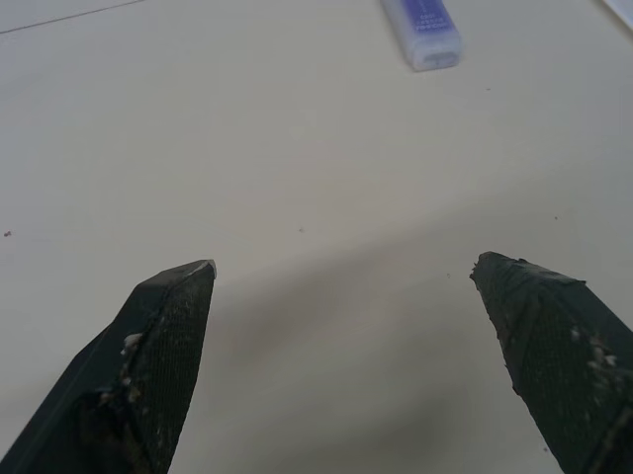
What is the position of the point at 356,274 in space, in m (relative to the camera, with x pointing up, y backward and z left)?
(-0.012, -0.148, -0.016)

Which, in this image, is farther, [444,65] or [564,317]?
[444,65]

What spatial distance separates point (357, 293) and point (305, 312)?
0.021 meters

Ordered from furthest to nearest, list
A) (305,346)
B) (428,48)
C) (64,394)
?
1. (428,48)
2. (305,346)
3. (64,394)

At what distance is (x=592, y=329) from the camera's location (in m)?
0.063

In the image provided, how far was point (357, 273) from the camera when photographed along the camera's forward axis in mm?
149

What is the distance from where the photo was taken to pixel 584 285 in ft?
0.237

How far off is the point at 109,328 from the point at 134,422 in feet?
0.053

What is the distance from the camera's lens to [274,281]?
5.77 inches

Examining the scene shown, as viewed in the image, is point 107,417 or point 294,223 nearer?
point 107,417

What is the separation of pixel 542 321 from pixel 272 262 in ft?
0.318

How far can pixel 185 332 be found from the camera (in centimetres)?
8.0

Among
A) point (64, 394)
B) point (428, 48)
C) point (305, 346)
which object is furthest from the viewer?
point (428, 48)

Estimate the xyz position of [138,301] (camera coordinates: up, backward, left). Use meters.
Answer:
(-0.011, -0.072, 0.032)

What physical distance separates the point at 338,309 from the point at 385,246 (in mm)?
31

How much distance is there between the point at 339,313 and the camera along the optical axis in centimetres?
14.1

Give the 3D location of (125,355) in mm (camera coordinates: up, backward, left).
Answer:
(-18, -61, 29)

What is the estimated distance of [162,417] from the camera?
0.068 m

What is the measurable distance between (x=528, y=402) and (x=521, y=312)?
18mm

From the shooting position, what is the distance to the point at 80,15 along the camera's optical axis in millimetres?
225

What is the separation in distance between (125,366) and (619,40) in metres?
0.265

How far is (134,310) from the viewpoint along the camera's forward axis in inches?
2.75

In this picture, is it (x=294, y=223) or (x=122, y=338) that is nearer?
(x=122, y=338)
